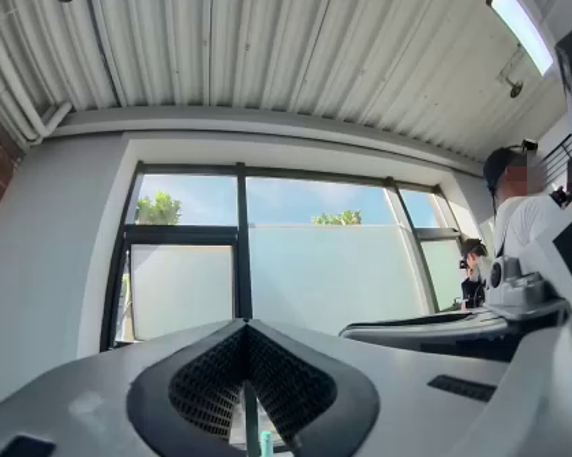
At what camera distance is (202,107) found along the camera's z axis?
1.454 meters

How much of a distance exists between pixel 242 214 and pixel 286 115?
962 mm

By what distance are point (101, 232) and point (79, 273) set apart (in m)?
0.292

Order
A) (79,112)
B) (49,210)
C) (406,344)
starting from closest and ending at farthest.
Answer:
(406,344) → (49,210) → (79,112)

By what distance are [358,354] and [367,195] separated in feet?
7.633

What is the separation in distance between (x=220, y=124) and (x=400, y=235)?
202.9 centimetres

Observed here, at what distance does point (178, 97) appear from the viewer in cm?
133.8

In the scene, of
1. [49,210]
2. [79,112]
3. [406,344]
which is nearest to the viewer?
[406,344]

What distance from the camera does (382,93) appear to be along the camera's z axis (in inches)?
64.27

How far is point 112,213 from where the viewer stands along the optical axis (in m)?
1.097

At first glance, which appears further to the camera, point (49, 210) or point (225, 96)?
point (225, 96)

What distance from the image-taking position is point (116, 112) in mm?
1197

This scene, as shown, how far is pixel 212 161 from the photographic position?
67.28 inches

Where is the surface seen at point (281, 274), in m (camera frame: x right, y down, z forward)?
(-0.025, 0.347, 1.534)

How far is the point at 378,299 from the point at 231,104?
2.067m

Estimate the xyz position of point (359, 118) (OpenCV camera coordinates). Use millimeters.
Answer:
(750, -1056, 1861)

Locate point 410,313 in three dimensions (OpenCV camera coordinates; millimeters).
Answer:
(1150, 762, 1748)

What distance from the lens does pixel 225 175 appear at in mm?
1787

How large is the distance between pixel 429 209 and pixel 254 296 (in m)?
2.309

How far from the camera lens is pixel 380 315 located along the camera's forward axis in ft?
5.400

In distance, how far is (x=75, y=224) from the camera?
2.890ft

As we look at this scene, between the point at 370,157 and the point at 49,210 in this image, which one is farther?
the point at 370,157

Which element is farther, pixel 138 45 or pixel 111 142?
pixel 111 142
